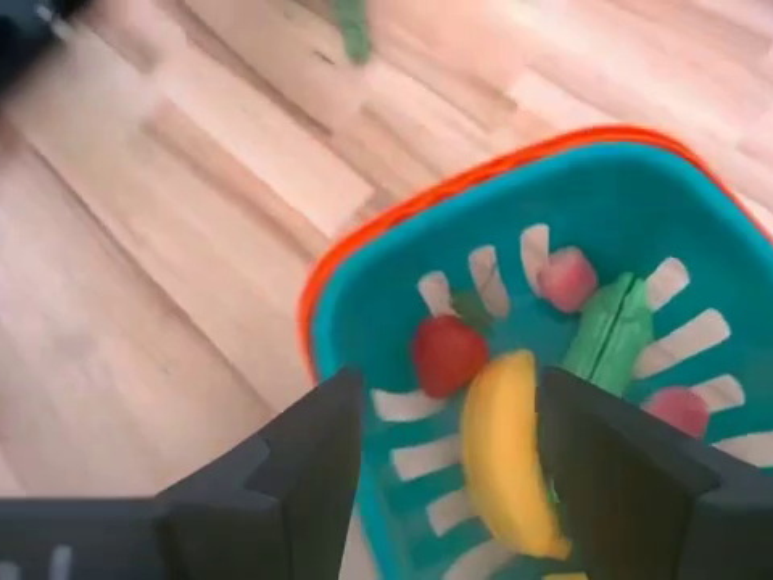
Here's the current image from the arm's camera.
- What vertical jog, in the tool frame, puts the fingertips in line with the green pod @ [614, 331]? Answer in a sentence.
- For the arm to point straight at the green pod @ [614, 331], its up/down shift in the gripper frame is 45 millimeters down.
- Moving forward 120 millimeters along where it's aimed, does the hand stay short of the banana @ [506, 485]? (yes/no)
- no
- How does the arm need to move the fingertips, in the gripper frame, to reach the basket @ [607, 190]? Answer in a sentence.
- Go 71 millimeters to the right, 20 millimeters up and 118 millimeters forward.
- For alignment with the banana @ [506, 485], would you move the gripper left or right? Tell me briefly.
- Right, that's it.
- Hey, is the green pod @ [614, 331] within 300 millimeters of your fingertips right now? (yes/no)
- yes
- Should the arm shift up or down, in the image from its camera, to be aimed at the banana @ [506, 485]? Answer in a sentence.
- Head down to aim at the banana @ [506, 485].
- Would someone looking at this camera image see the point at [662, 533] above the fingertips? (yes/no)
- No.
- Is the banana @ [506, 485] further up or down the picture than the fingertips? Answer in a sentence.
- The banana @ [506, 485] is further down in the picture.
